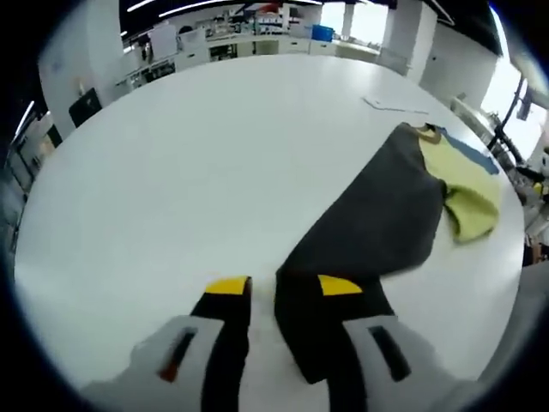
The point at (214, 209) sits 0.171 m from the camera.
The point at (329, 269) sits 0.134 m from the camera.
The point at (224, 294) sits 0.086 m from the camera.
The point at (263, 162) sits 0.207 m from the camera.
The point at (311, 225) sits 0.164 m from the camera.
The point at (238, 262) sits 0.144 m from the camera.
